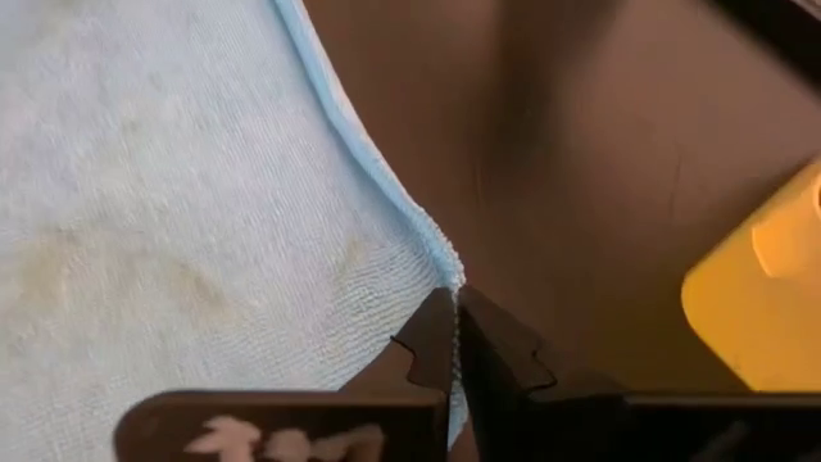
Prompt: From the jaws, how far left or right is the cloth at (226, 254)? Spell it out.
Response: eighty-three millimetres left

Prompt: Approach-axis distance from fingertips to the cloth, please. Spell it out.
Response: fifty-three millimetres

